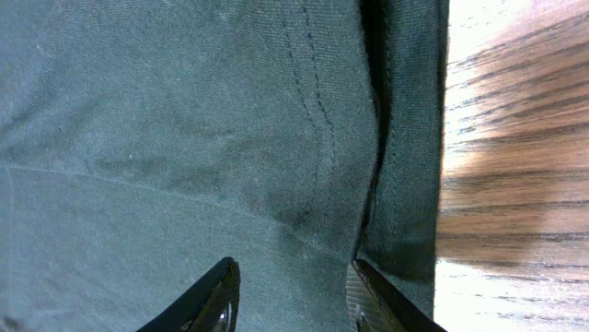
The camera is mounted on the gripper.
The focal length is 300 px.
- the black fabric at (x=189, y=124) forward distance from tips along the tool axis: 5.1 centimeters
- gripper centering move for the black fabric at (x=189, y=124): 4.4 centimeters to the left, 3.4 centimeters up
